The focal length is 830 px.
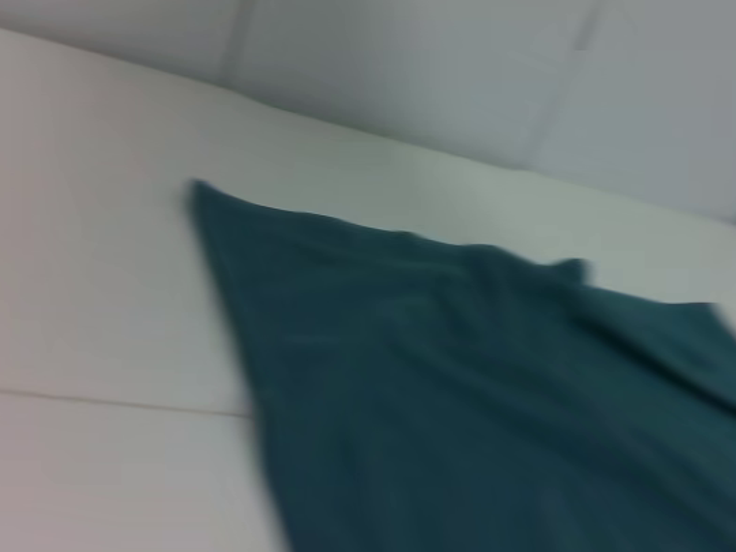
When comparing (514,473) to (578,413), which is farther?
(578,413)

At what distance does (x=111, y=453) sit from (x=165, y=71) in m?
0.631

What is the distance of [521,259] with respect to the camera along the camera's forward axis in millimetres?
672

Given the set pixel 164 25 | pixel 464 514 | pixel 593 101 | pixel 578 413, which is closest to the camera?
pixel 464 514

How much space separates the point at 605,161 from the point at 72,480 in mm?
911

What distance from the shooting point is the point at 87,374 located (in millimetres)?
379

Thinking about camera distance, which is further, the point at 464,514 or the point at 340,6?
the point at 340,6

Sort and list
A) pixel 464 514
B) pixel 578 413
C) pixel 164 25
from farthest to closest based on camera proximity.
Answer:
pixel 164 25
pixel 578 413
pixel 464 514

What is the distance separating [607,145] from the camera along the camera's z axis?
3.547 feet

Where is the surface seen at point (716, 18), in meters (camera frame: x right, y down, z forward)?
(0.430, -0.318, 1.041)

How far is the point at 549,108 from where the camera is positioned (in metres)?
1.032

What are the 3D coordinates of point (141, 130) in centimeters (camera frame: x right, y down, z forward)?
(-18.9, -12.2, 70.2)

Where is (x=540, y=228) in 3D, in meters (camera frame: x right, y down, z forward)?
(0.177, -0.049, 0.855)

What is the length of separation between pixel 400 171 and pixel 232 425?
52.3 centimetres

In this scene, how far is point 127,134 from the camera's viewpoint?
2.230 feet

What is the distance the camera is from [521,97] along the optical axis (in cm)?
101.4

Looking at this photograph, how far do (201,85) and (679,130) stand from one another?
2.045 feet

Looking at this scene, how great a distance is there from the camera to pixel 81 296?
436mm

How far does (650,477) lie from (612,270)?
0.378 meters

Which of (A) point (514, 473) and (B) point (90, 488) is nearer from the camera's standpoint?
(B) point (90, 488)

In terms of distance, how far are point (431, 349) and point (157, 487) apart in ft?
0.732

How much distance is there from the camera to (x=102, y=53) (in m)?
0.858

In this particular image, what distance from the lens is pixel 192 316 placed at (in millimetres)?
456
